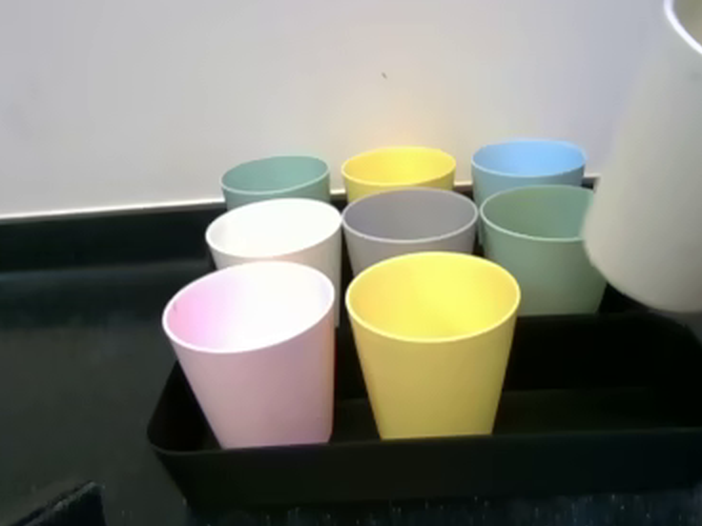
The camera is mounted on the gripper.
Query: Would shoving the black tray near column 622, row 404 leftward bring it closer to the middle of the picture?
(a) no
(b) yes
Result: (b) yes
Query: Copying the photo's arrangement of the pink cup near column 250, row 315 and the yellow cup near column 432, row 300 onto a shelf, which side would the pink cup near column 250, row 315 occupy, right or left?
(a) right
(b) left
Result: (b) left
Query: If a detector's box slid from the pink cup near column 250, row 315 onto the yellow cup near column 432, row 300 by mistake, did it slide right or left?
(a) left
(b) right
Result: (b) right
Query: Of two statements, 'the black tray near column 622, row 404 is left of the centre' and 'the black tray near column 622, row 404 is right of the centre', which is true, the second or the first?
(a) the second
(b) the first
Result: (a) the second
